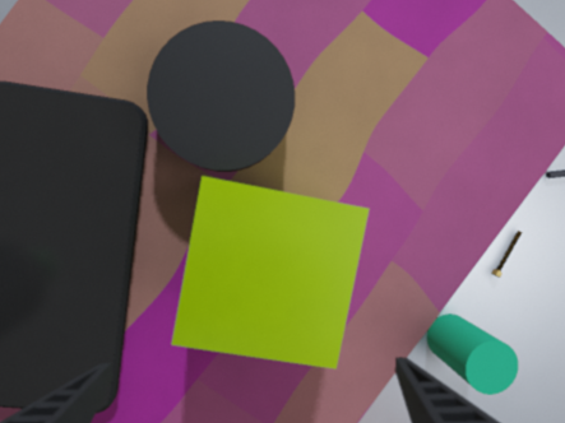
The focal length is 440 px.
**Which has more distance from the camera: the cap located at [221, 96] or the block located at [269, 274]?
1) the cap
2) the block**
1

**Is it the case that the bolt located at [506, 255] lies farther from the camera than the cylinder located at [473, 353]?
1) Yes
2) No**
1

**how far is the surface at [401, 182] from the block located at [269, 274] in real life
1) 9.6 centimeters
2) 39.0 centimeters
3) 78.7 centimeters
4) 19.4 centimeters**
1

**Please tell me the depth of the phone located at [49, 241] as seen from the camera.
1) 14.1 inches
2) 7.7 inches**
2

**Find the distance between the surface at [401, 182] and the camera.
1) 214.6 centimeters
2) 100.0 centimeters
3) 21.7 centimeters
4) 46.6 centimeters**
3

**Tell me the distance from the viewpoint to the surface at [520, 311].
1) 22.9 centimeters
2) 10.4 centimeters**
1

